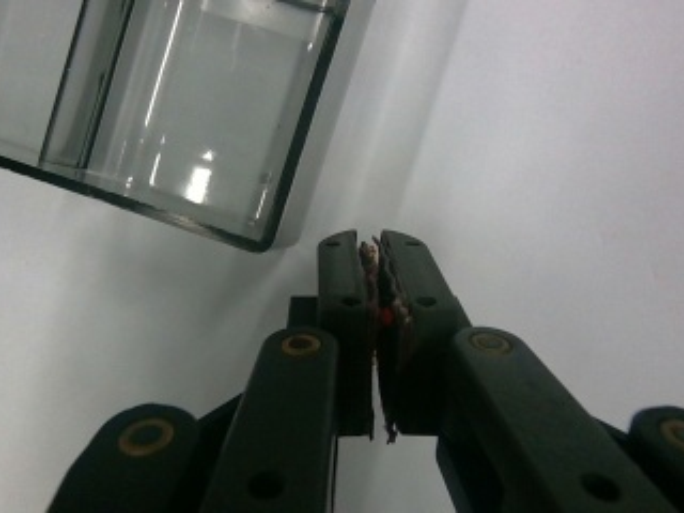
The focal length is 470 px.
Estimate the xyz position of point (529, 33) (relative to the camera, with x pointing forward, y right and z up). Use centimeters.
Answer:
(12.0, 4.8, 5.7)

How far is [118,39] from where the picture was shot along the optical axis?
0.121 meters

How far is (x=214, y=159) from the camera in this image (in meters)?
0.126

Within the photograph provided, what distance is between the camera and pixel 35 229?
13.2 centimetres

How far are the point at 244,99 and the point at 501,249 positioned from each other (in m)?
0.079

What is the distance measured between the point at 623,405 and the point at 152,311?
13.0 cm

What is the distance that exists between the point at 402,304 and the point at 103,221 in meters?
0.094

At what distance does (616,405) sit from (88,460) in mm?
124

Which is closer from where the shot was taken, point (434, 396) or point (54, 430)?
point (434, 396)

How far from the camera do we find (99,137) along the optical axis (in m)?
0.124

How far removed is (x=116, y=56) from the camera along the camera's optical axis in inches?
4.78

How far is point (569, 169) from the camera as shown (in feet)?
0.397

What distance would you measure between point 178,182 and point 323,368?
0.268 feet

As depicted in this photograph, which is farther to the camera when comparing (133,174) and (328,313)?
(133,174)

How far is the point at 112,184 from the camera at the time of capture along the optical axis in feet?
0.416

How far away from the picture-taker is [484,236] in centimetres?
12.3

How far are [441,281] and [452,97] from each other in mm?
59

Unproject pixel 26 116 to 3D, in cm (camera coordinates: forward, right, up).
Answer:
(12.8, -9.0, 4.0)

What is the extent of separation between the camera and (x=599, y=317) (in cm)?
12.2

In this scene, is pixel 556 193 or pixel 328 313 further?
pixel 556 193

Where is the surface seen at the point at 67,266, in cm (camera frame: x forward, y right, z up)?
(13.2, -8.0, -0.3)
